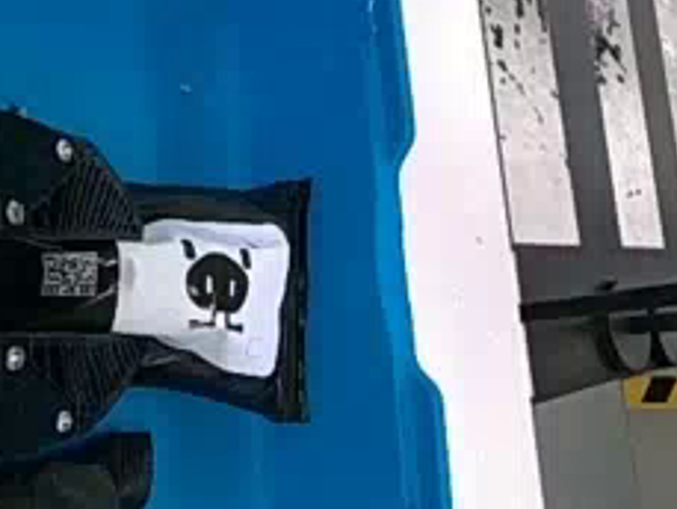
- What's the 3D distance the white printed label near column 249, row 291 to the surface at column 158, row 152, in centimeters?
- Approximately 8.2cm.
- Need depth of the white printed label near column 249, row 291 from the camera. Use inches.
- It's roughly 7.6in from the lens.
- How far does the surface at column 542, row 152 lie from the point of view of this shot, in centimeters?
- The surface at column 542, row 152 sits about 202.9cm away.
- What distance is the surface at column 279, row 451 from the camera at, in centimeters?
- Roughly 24.2cm.
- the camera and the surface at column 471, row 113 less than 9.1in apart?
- Nope.
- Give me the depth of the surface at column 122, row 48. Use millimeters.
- It's about 241mm away.
